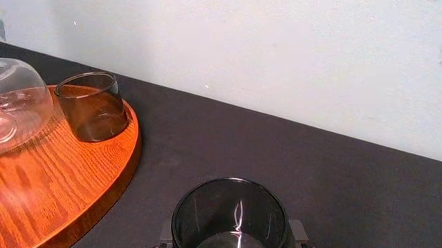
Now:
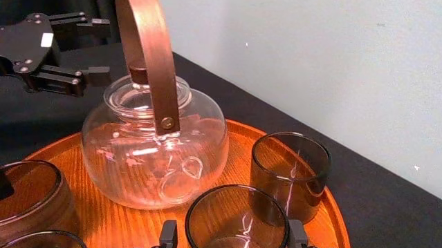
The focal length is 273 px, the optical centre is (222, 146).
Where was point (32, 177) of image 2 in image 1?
out of view
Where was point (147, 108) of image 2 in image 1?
out of view
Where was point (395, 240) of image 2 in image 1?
[184, 132]
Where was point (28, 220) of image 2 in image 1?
out of view
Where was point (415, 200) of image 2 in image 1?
[206, 108]
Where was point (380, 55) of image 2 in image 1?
[158, 9]
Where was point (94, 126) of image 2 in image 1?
out of view
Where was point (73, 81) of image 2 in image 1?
out of view
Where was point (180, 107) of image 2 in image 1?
out of view
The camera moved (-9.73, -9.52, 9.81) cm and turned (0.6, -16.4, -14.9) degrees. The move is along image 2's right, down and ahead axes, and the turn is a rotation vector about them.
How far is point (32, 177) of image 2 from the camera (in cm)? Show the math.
In image 1: out of view, so can't triangulate
Depth by eye ≈ 23.2 cm
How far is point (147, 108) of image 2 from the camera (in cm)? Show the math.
In image 1: out of view, so can't triangulate
Depth by eye ≈ 22.9 cm
